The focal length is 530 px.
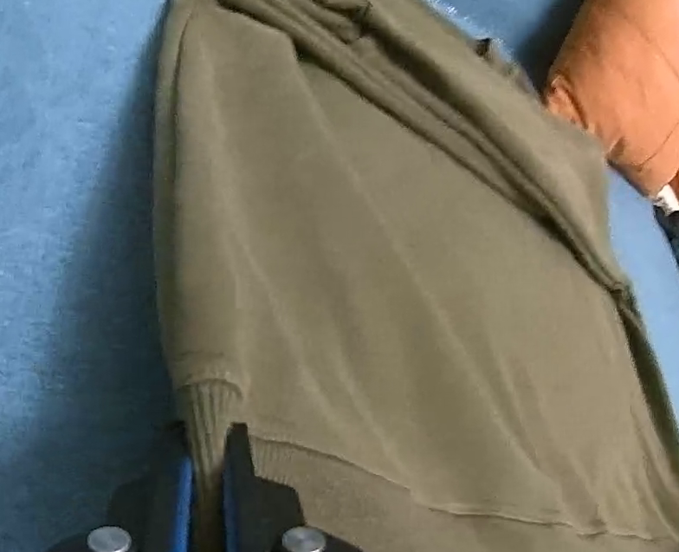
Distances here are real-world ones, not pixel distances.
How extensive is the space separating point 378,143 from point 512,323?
0.391 feet

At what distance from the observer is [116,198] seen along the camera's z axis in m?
0.19

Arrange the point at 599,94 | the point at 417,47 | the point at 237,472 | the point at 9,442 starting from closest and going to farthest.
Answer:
the point at 237,472, the point at 9,442, the point at 417,47, the point at 599,94

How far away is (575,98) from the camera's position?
24.72 inches

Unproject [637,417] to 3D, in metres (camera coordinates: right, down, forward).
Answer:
(0.243, 0.103, 0.366)

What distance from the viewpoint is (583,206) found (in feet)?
1.35

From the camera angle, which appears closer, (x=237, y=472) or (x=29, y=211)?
(x=237, y=472)

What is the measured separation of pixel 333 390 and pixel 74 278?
0.316 ft

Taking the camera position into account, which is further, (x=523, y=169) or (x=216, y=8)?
(x=523, y=169)

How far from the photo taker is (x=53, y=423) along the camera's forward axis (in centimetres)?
14.0

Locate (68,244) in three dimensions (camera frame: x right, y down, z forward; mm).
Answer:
(-95, -12, 172)

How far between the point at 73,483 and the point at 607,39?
0.75 meters

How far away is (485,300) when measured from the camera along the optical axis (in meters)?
0.27

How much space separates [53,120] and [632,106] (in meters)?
0.72

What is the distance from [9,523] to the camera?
118 mm

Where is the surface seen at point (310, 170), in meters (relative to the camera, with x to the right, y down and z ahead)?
(-0.011, -0.044, 0.220)

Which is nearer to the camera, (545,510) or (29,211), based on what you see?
(29,211)

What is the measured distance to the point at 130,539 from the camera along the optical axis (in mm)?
68

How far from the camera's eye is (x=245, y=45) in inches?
9.79

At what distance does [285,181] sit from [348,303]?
56mm

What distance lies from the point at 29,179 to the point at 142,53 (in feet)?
0.35

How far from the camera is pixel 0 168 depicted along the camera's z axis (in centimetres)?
16.7

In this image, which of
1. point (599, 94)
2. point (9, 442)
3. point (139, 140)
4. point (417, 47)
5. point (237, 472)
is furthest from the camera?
point (599, 94)
